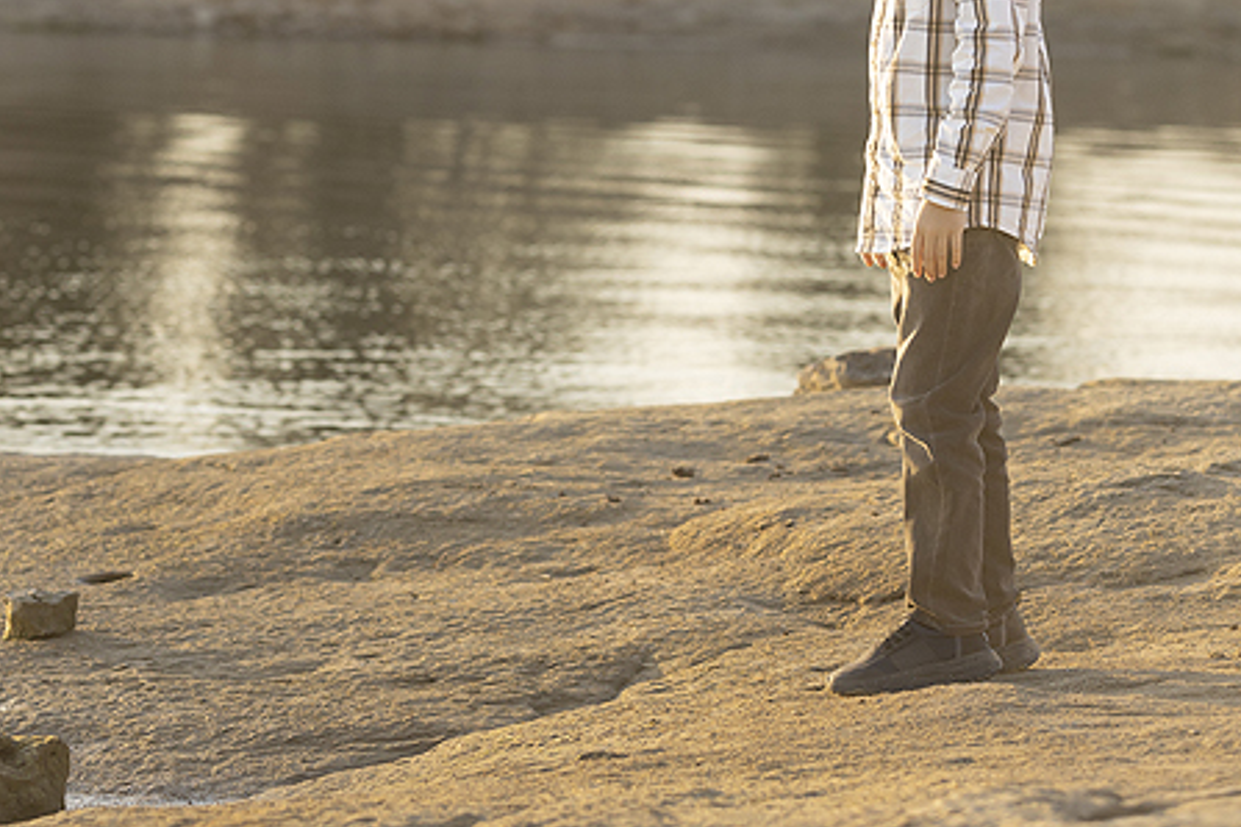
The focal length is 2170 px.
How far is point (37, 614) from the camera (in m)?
5.441
